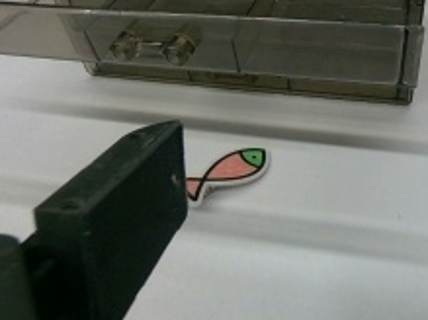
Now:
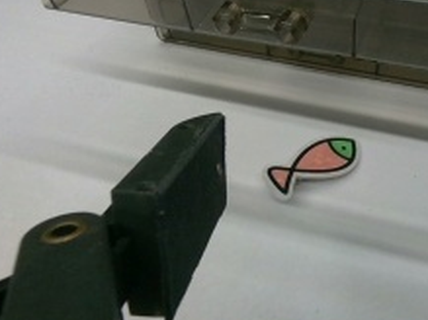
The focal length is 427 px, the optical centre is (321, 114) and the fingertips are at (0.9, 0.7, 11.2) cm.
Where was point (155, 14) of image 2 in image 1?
[79, 50]
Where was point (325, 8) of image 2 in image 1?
[211, 33]
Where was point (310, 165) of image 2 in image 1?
[221, 174]
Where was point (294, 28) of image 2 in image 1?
[179, 51]
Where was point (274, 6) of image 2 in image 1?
[165, 34]
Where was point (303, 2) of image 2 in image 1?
[189, 29]
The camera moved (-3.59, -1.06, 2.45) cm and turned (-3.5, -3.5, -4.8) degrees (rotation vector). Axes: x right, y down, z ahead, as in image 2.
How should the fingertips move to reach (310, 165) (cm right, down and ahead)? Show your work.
Match in image 1: (221, 174)
Lens distortion: small
Corrected for the turn = (221, 174) rotated by (3.5, 3.5, 4.8) degrees = (245, 140)
Shift in x = 245 - 310 = -65 px
Pixels from centre = 245 - 321 = -76 px
Depth = (focal length * move right - pixels from centre * move ahead) / shift = (427 * (-3.59) - (-76) * 2.45) / (-65) = (-1532.93 - (-186.2)) / (-65) = -1346.73 / (-65) = 20.7 cm
Right of the camera = (x - centre x) * depth / focal length = (310 - 321) * 20.7 / 427 = -0.5 cm
Down from the camera = (y - centre y) * depth / focal length = (165 - 114) * 20.7 / 427 = 2.5 cm
From the fingertips = (right, down, depth) - fingertips = (-0.5, 2.5, 20.7) - (0.9, 0.7, 11.2) = (-1.4, 1.8, 9.5) cm
Would the fingertips close on that exact spot? no
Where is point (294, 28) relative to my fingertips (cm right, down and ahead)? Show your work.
Match in image 1: (179, 51)
Lens distortion: small
Corrected for the turn = (179, 51) rotated by (3.5, 3.5, 4.8) degrees = (213, 15)
Shift in x = 213 - 294 = -81 px
Pixels from centre = 213 - 321 = -108 px
Depth = (focal length * move right - pixels from centre * move ahead) / shift = (427 * (-3.59) - (-108) * 2.45) / (-81) = (-1532.93 - (-264.6)) / (-81) = -1268.33 / (-81) = 15.7 cm
Right of the camera = (x - centre x) * depth / focal length = (294 - 321) * 15.7 / 427 = -1.0 cm
Down from the camera = (y - centre y) * depth / focal length = (28 - 114) * 15.7 / 427 = -3.2 cm
From the fingertips = (right, down, depth) - fingertips = (-1.0, -3.2, 15.7) - (0.9, 0.7, 11.2) = (-1.9, -3.9, 4.5) cm
Would the fingertips close on that exact spot? no
